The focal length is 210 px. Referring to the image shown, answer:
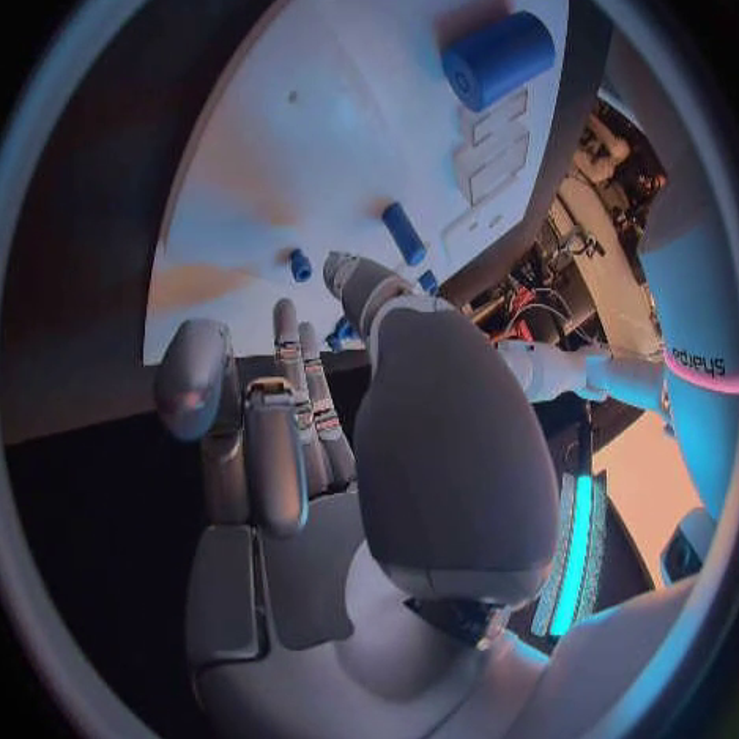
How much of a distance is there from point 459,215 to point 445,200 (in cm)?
4.6

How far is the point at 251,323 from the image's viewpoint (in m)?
0.171

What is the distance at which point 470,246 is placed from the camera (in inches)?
11.21

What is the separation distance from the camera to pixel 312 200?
0.354ft

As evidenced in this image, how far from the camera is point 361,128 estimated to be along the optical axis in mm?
84

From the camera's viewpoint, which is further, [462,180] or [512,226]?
[512,226]

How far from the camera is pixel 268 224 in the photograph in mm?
103

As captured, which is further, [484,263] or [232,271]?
[484,263]

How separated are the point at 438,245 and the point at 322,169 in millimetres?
186

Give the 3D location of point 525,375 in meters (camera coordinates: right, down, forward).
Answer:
(0.305, 0.011, 0.350)

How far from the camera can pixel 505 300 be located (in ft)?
4.525

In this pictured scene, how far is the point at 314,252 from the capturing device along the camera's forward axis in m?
0.144

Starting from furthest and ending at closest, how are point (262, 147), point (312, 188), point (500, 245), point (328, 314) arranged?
point (500, 245) → point (328, 314) → point (312, 188) → point (262, 147)

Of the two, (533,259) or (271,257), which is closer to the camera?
(271,257)

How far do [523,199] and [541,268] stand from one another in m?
0.464

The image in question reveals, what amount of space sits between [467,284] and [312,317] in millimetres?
414

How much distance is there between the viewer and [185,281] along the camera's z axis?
0.092 m

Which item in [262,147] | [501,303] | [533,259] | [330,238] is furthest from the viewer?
[501,303]

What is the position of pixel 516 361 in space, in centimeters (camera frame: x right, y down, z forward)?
(27.9, -1.1, 34.9)

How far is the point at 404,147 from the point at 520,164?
5.19 inches

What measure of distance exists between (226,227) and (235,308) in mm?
63

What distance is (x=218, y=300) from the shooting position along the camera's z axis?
0.122m

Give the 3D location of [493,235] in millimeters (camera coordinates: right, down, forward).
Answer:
(208, -178, 292)
